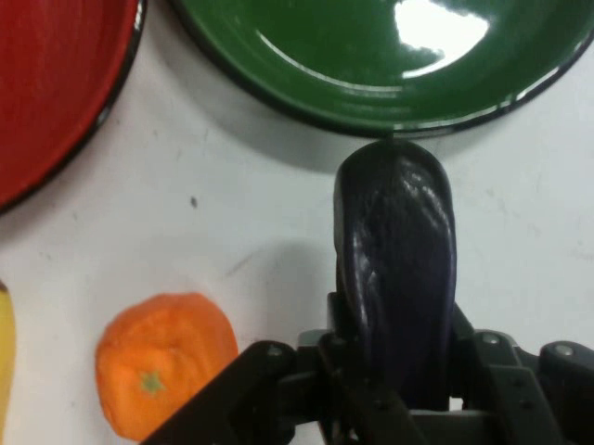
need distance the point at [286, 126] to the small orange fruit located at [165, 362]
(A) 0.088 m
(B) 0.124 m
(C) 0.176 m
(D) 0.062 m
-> B
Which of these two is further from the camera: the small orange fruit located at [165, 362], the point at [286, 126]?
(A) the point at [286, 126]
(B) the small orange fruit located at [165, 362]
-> A
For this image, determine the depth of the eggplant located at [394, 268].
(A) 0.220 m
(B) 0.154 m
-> B
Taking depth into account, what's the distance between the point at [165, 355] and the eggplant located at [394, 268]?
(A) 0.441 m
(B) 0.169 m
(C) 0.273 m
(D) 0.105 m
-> D
